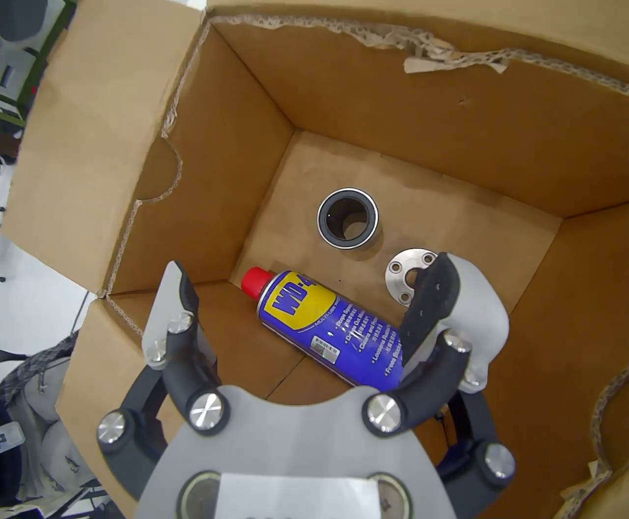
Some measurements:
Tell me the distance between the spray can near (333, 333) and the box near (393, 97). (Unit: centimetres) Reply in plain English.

The box near (393, 97) lies at a distance from the spray can near (333, 333) of about 18.5 centimetres.

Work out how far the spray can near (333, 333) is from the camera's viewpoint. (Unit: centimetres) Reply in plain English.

The estimated depth of the spray can near (333, 333) from the camera is 20.2 centimetres.

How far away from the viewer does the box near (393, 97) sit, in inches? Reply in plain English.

The estimated depth of the box near (393, 97) from the camera is 5.9 inches.

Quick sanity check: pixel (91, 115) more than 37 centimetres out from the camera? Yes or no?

no

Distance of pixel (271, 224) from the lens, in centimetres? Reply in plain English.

The distance from the camera to pixel (271, 224) is 30.4 centimetres.

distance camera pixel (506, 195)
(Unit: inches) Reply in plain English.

Relative to the camera, pixel (506, 195) sits at a depth of 8.2 inches.

